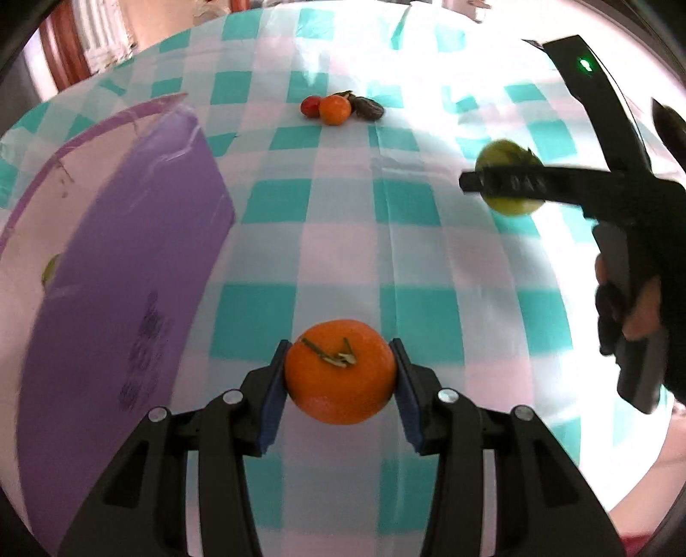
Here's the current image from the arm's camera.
What's the minimum gripper opening that fits around the orange located at 339,395 (cm)? Number only.
4.1
Between the orange located at 339,395 and the small red fruit located at 311,105, which is nearer the lens?
orange
How far into the scene is the green fruit located at 501,151, counting from the camera (cm)? Number only.
15.2
